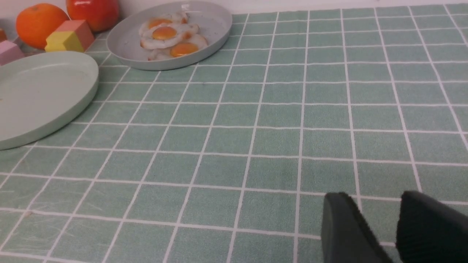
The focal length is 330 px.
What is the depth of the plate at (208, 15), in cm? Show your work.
True size ≈ 18.6 cm
Edge pixels: (108, 48), (232, 23)
Apparent size = sqrt((232 - 108)^2 + (48 - 23)^2) = 126 px
Depth = focal length * true size / apparent size = 330 * 18.6 / 126 = 48.7 cm
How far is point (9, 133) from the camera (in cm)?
38.9
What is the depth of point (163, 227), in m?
0.273
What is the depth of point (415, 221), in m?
0.098
